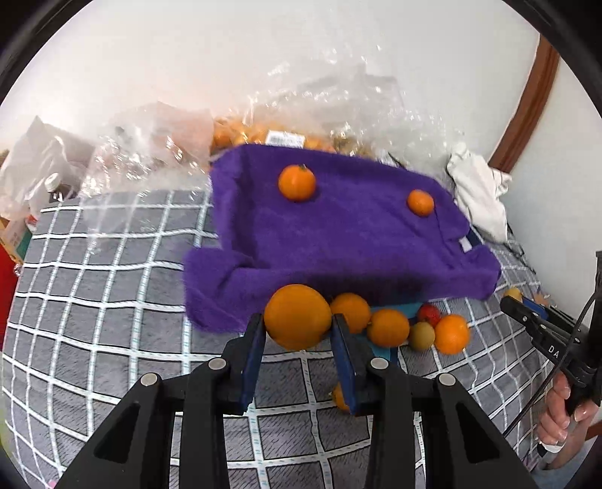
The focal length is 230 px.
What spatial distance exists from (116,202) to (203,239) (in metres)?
0.13

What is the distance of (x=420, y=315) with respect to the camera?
188 millimetres

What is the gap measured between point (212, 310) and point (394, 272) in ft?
0.47

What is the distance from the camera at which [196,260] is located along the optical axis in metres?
0.14

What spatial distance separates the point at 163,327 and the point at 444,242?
0.34m

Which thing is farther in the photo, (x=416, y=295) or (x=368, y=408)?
(x=416, y=295)

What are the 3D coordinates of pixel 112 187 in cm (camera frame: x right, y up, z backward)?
(-21.6, 8.6, -19.7)

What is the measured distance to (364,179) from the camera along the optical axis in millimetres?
318

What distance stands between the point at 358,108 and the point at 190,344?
0.43 meters

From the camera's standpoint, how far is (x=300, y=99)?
31.8cm

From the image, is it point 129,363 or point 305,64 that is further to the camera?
point 305,64

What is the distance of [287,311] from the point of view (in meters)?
0.10

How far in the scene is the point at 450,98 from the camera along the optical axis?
335 millimetres

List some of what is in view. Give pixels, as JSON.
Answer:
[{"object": "checked blanket", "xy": [94, 301]}]

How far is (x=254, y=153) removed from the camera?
0.27 metres

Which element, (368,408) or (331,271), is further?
(331,271)

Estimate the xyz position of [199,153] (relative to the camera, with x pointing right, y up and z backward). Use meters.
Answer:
(-0.121, 0.134, -0.249)

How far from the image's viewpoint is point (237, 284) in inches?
5.75
